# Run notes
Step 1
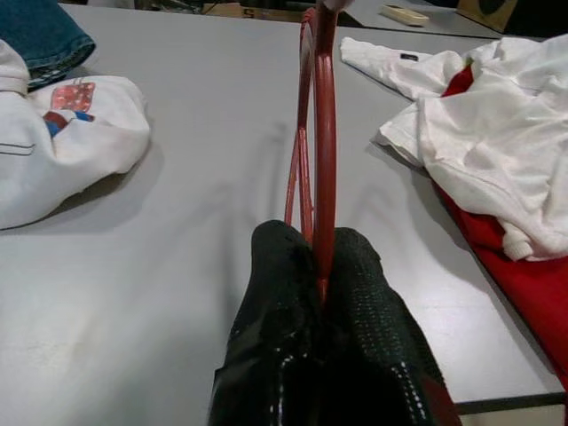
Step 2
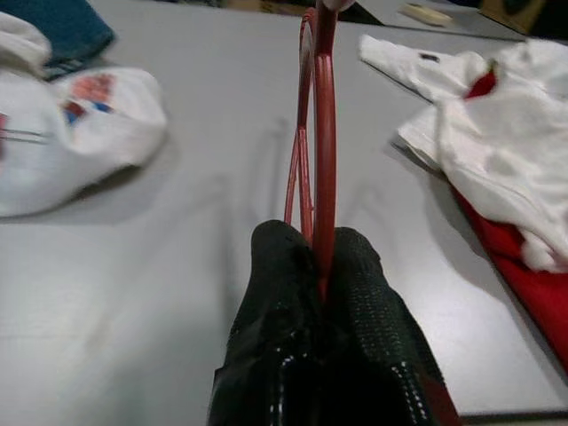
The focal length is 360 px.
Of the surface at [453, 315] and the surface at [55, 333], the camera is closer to the surface at [55, 333].
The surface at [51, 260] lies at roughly 20.1 cm from the camera.
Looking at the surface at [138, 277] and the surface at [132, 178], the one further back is the surface at [132, 178].
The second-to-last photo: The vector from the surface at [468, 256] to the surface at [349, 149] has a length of 14.4 cm.
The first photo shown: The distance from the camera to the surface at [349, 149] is 34.2 cm.
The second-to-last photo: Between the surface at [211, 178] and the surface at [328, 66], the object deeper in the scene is the surface at [211, 178].
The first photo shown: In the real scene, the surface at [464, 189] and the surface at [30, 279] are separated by 27.2 cm, point to point.
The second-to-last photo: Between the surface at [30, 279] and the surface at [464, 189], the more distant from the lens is the surface at [464, 189].
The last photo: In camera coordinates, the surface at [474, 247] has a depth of 25.7 cm.
